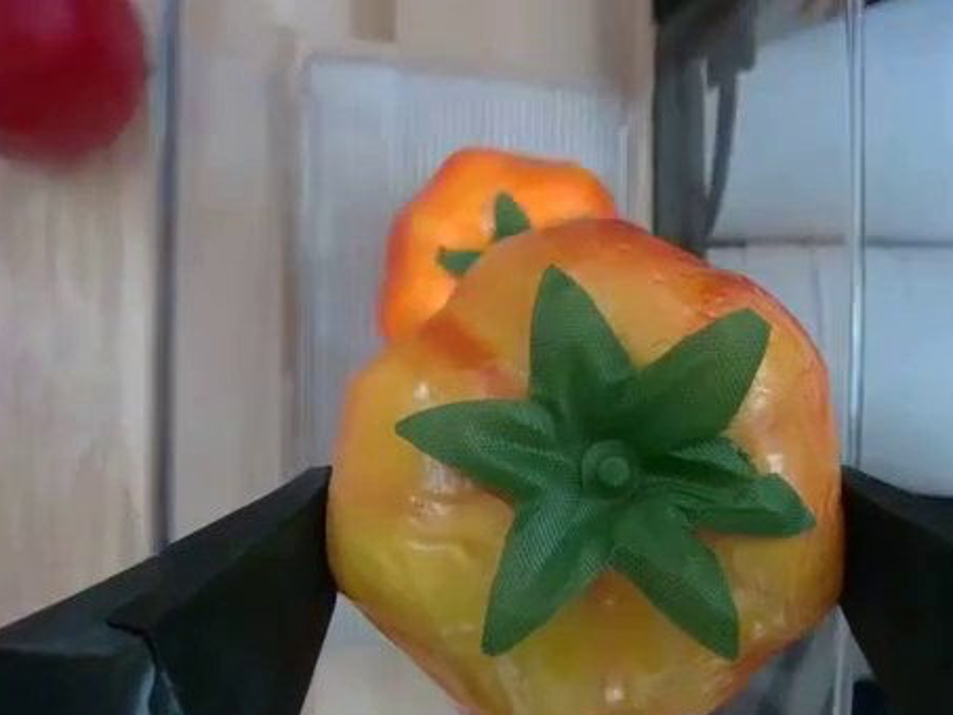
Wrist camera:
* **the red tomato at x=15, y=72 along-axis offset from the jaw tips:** 9 centimeters
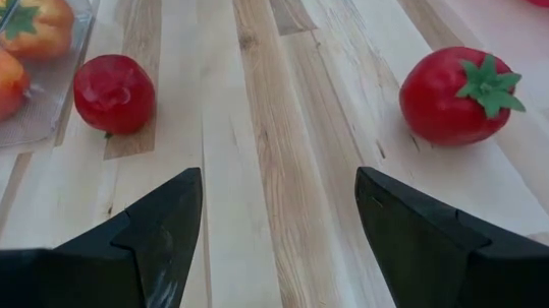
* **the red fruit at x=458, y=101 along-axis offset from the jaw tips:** 11 centimeters
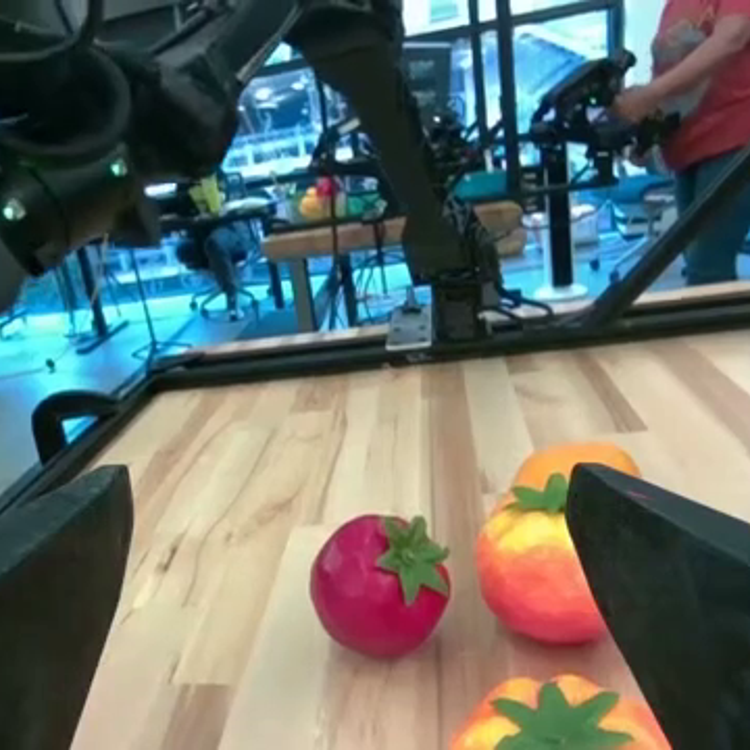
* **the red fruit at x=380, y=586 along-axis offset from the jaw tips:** 16 centimeters
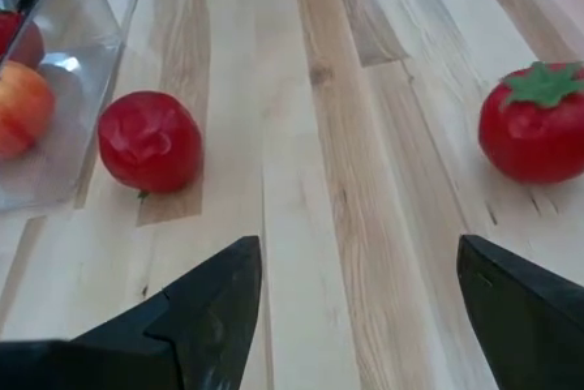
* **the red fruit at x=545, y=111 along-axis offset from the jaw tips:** 13 centimeters
